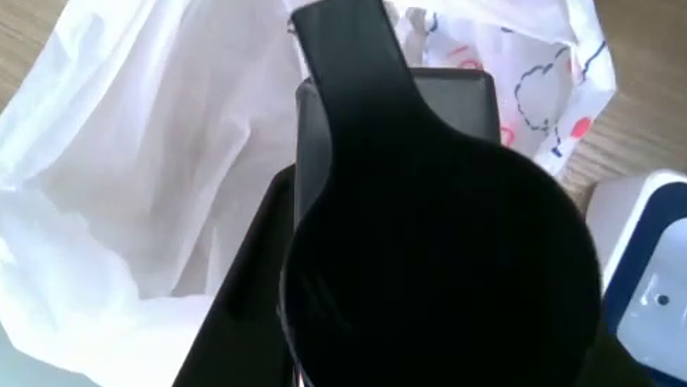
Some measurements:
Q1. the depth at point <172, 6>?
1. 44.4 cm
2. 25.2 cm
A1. 2

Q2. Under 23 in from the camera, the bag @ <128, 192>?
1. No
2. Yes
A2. 2

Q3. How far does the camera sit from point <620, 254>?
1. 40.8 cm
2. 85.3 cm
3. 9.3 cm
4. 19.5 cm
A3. 4

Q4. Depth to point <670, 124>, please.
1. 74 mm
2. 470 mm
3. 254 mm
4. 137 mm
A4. 3

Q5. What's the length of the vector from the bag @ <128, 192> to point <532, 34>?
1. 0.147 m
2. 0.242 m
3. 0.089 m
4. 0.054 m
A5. 2

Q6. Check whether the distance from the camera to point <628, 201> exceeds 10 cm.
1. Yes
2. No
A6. 1

